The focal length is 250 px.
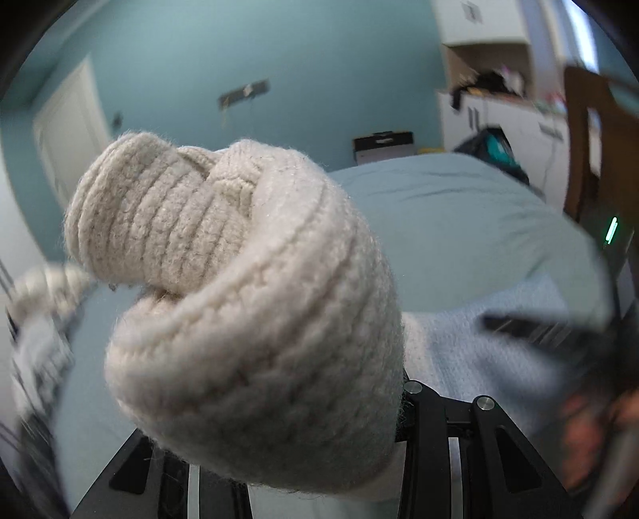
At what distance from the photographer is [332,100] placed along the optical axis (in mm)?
1199

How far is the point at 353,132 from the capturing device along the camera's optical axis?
134.5 centimetres

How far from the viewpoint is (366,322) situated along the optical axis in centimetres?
5.0

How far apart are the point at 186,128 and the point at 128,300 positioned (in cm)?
129.2

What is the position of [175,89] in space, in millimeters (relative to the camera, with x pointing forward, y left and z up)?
(954, 879, 1103)

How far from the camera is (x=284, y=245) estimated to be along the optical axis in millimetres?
43

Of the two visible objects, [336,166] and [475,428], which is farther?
[336,166]

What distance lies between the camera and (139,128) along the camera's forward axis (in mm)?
1026

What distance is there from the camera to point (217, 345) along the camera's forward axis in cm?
3.6

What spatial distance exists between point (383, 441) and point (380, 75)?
168.3 centimetres

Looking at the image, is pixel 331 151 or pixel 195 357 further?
pixel 331 151

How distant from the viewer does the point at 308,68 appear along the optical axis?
3.439 ft

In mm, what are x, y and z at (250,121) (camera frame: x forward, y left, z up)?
(1200, 425, 898)

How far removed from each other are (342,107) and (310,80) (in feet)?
0.85

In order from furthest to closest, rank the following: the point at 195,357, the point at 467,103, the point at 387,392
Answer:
the point at 467,103 → the point at 387,392 → the point at 195,357

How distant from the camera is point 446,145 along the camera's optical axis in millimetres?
1452

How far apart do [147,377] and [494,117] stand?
165.1 centimetres

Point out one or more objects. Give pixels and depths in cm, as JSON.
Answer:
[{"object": "bunched cream-and-pale-blue knit sock", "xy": [248, 288], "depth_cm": 3.9}]
